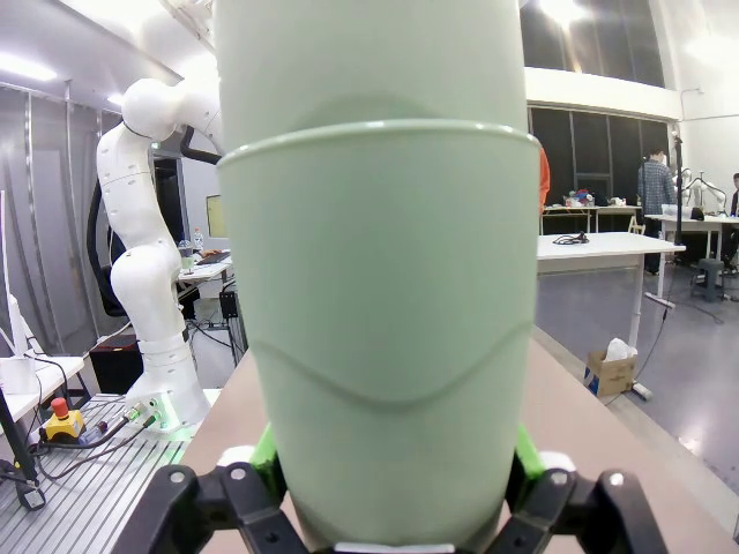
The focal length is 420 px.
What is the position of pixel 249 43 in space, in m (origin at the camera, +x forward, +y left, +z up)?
(0.066, 0.020, 0.044)

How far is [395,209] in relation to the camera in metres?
0.06

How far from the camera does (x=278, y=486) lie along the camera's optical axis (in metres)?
0.10

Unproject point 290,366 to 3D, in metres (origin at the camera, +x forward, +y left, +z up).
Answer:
(0.078, 0.013, -0.015)

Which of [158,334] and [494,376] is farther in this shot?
[158,334]

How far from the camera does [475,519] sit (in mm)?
88

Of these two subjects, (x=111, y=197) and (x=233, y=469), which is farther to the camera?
(x=111, y=197)

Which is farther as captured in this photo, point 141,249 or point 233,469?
point 141,249

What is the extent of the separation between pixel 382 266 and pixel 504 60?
4.5cm

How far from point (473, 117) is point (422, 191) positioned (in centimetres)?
1.7

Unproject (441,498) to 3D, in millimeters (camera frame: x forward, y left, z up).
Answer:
(81, -18, -45)

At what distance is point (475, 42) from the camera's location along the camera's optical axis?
62 millimetres

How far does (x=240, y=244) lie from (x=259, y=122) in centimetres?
2.3

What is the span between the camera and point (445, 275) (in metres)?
0.07

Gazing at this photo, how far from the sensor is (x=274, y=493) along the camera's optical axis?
10.2cm

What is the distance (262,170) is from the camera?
0.07 metres

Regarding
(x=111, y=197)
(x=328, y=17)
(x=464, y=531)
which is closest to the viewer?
(x=328, y=17)

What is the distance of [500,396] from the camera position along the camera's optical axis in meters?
0.08

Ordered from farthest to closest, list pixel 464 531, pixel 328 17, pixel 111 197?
1. pixel 111 197
2. pixel 464 531
3. pixel 328 17

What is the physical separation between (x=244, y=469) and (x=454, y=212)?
3.15 inches

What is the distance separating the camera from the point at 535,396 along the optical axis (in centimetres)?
52.9

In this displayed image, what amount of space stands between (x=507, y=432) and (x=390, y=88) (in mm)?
74

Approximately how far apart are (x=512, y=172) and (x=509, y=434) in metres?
0.06
